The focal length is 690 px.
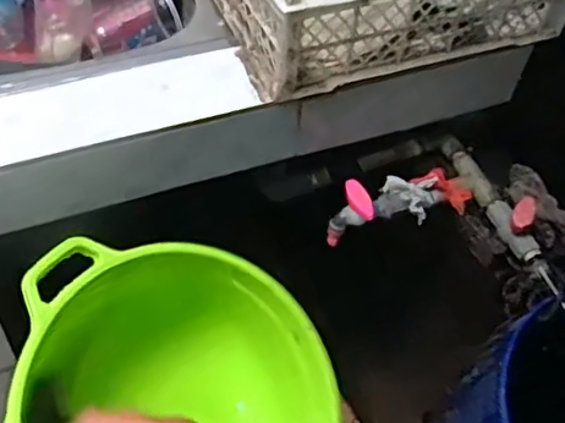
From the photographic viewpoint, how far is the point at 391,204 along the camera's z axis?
920 millimetres

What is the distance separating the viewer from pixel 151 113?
0.790 m

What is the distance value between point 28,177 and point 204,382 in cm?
35.8

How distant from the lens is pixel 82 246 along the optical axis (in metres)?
0.445

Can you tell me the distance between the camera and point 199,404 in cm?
53.8

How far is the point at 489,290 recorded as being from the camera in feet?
3.059

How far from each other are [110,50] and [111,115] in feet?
0.449

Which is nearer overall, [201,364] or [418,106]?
[201,364]

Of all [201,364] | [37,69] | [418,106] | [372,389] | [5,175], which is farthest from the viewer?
[372,389]

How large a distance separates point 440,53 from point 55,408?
2.051ft

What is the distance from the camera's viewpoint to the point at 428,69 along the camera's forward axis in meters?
0.900

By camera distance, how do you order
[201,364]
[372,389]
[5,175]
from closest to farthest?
[201,364]
[5,175]
[372,389]

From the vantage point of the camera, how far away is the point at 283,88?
78.9cm

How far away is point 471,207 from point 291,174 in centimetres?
24.8

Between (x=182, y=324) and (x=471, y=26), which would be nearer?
(x=182, y=324)

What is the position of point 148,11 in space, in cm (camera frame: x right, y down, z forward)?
(-17.2, -25.7, 85.8)

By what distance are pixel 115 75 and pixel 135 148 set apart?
3.64 inches

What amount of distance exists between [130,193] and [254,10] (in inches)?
10.45

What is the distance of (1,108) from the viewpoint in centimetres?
75.5

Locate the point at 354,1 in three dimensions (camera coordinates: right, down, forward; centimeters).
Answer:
(7.7, -22.6, 73.0)

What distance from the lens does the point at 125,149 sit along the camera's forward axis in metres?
0.793

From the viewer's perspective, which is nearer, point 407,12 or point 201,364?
point 201,364

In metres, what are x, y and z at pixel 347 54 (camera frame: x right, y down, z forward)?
(0.076, -0.185, 0.804)
